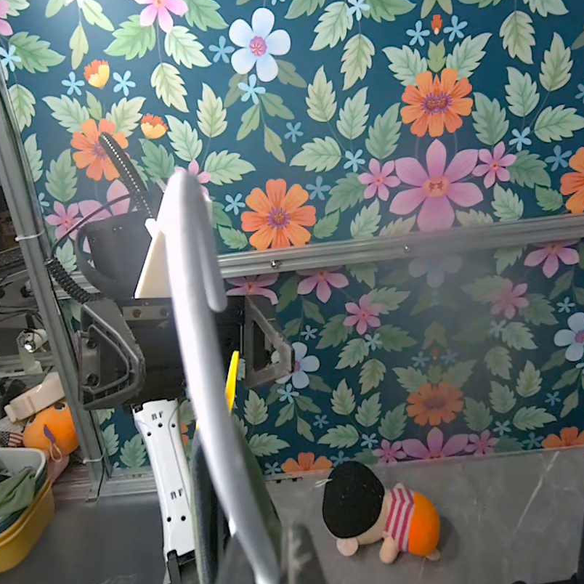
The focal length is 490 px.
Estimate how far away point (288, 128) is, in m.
0.740
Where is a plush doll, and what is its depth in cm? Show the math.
Position in the image: (367, 516)
Edge pixels: (322, 502), (439, 526)
Apparent size = sqrt((439 - 322)**2 + (526 - 502)**2) = 119 px
True size ~ 16.8 cm
Depth = focal length * true size / apparent size = 490 * 16.8 / 119 = 69.2 cm
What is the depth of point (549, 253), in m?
0.800
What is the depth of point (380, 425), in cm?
93.5
